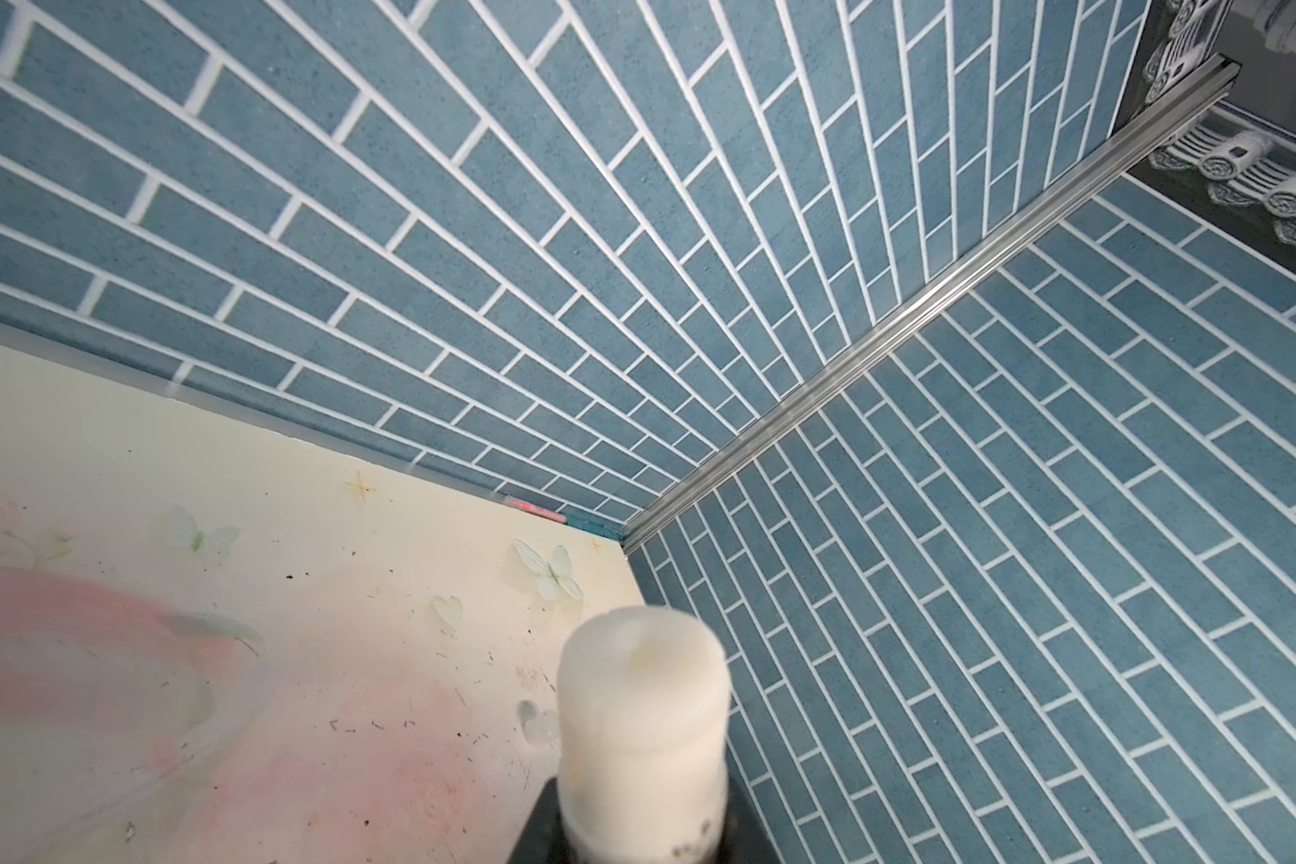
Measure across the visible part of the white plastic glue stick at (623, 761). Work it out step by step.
True size ≈ 2.2 cm
Opposite edges: (560, 761), (724, 761)
Size in pixels = 724 - 560 = 164 px
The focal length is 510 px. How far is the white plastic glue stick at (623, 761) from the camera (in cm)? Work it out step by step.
Depth = focal length × true size / size in pixels = 510 × 2.2 / 164 = 6.8 cm
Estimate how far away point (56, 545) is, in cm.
28.8
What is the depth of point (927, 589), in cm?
66.8
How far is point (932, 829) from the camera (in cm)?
61.5
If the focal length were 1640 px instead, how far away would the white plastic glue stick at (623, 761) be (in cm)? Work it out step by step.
Depth = focal length × true size / size in pixels = 1640 × 2.2 / 164 = 22.0 cm
